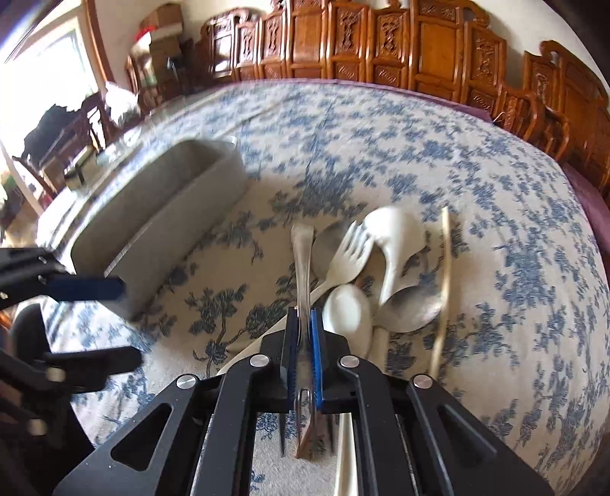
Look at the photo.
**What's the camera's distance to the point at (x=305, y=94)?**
475 mm

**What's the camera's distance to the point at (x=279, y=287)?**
174 mm

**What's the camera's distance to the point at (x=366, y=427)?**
50 mm

